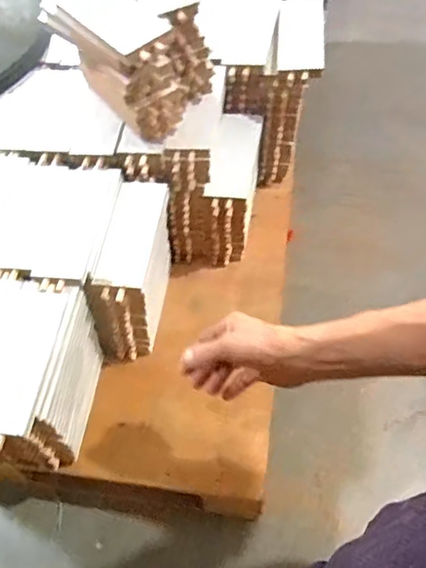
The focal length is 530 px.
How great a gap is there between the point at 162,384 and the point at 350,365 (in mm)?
368

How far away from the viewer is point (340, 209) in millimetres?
1165

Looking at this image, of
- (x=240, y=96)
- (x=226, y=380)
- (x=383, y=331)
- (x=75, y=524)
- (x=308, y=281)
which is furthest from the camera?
(x=308, y=281)

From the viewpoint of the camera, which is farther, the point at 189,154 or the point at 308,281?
the point at 308,281

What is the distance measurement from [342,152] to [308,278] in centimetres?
37.2

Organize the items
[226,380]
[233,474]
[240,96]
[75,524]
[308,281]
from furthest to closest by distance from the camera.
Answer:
[308,281]
[240,96]
[75,524]
[233,474]
[226,380]

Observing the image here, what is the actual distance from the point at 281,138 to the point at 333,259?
0.264 meters

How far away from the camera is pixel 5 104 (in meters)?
0.833

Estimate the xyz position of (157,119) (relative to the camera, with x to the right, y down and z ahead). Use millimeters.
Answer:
(-73, -205, 698)

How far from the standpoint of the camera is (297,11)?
0.944m

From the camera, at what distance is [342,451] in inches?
32.94

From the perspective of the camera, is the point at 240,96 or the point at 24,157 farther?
the point at 240,96

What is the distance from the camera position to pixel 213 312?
0.898m

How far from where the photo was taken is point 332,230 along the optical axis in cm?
113.3

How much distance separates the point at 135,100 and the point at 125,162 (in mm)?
96

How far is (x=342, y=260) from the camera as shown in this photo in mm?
1089

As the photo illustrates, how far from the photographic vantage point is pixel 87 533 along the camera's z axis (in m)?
0.776

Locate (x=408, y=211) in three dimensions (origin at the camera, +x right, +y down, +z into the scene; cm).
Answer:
(40.4, -14.4, 117.5)

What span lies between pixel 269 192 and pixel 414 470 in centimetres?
55.1

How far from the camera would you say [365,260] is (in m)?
1.100

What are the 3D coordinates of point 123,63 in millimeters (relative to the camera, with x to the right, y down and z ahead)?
(-104, -248, 633)

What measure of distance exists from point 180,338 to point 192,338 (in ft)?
0.073
